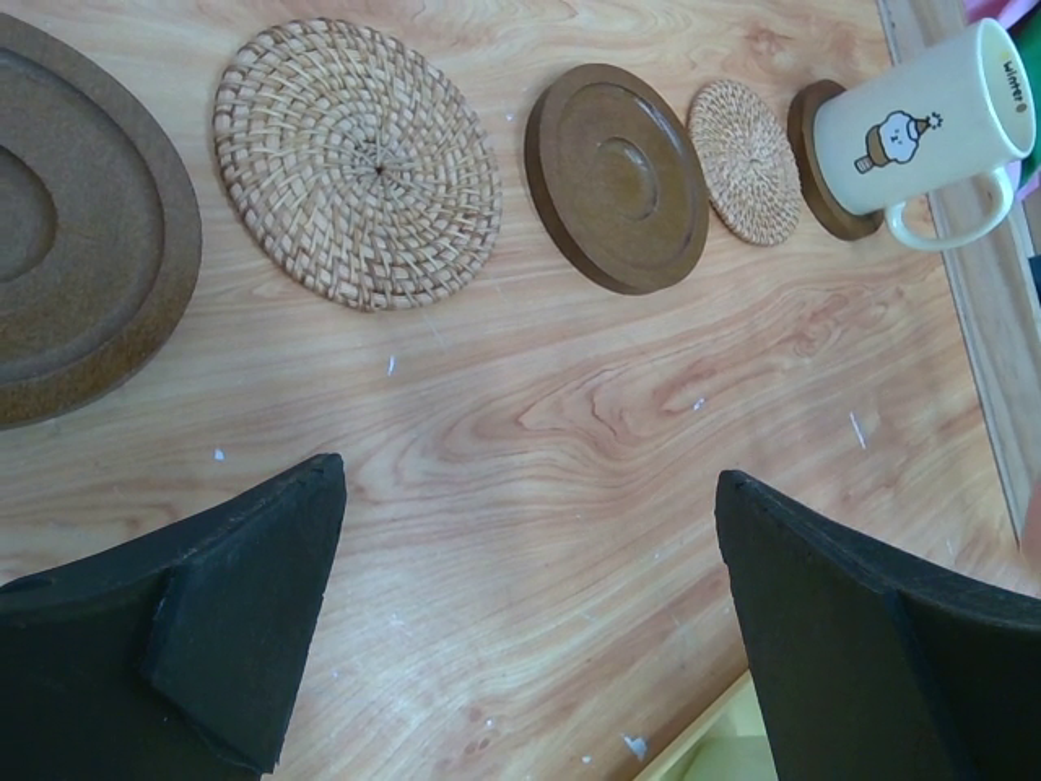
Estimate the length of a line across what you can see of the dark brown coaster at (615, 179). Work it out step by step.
Real size: about 10.7 cm
Opposite edges: (563, 75), (668, 286)
Size in pixels = sqrt((668 - 563)^2 + (286 - 75)^2) = 236 px
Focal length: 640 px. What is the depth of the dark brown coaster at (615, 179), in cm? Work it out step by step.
Depth = focal length * real size / size in pixels = 640 * 10.7 / 236 = 29.0 cm
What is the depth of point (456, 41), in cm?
26.3
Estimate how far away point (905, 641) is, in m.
0.073
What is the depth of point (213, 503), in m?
0.187
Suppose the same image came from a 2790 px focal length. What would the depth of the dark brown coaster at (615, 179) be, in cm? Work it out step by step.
Depth = focal length * real size / size in pixels = 2790 * 10.7 / 236 = 126.5 cm
